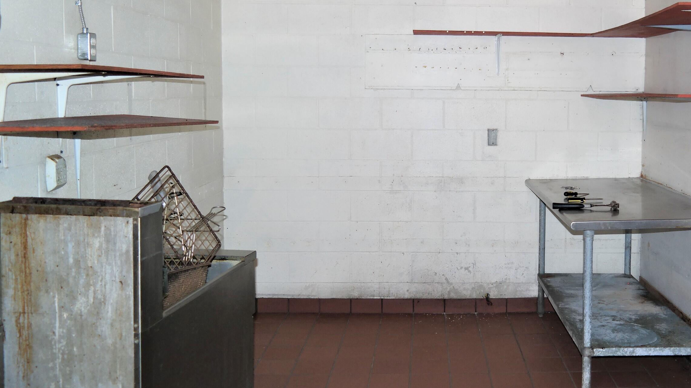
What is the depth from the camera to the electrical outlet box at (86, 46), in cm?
256.5
